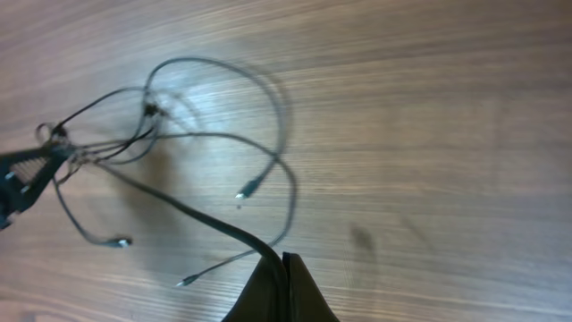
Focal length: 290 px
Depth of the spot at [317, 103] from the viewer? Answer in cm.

35.2 cm

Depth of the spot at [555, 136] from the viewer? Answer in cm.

28.3 cm

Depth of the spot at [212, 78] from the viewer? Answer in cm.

39.2 cm

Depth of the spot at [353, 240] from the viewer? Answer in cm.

35.2 cm

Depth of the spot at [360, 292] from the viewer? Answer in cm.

35.4 cm

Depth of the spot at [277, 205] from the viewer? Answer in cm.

37.8 cm

